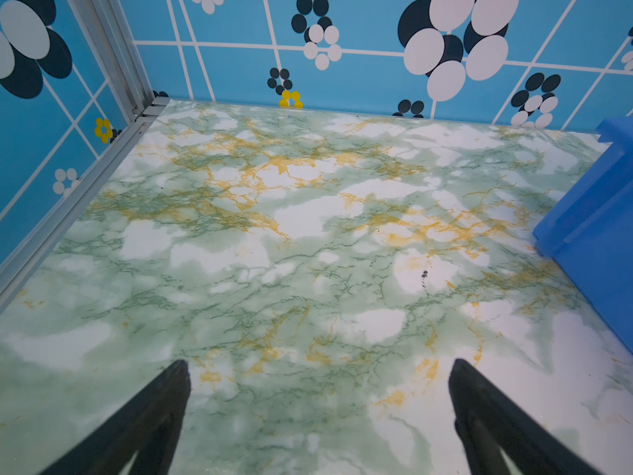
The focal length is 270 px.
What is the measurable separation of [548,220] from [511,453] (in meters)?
0.256

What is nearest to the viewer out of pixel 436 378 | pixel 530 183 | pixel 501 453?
pixel 501 453

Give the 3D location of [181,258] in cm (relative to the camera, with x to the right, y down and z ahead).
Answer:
(-11.7, 1.6, 22.9)

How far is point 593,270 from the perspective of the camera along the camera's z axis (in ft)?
0.742

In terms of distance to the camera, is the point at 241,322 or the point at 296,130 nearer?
the point at 241,322

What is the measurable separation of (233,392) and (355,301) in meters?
0.107

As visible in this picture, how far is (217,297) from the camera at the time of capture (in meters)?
0.212

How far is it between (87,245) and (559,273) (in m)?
0.424

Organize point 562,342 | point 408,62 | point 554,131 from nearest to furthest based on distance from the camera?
1. point 562,342
2. point 408,62
3. point 554,131

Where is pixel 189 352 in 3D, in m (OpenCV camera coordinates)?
(-0.089, 0.075, 0.189)

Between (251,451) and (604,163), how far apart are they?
1.006 ft

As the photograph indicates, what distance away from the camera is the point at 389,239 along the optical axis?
10.13 inches

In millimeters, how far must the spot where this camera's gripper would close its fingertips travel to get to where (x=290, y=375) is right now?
99

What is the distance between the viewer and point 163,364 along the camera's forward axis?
0.599ft

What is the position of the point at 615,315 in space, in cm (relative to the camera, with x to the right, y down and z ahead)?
(23.6, 5.8, 21.7)

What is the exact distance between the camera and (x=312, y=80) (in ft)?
1.280

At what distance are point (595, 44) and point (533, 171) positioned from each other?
8.04 inches

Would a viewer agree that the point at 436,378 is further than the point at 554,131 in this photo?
No

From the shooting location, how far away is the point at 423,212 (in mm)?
281

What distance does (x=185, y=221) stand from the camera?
0.825 feet

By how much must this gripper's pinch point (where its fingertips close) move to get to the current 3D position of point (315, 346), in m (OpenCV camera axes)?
(0.001, 0.028, 0.100)

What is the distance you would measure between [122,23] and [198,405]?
0.438 m

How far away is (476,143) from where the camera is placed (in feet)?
1.194

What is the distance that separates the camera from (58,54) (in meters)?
0.284

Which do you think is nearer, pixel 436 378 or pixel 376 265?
pixel 436 378

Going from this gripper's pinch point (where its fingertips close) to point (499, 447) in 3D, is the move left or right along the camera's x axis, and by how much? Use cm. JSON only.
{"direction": "right", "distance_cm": 5.0}

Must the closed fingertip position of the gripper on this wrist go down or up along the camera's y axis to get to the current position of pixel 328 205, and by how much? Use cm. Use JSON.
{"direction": "up", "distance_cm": 7.8}
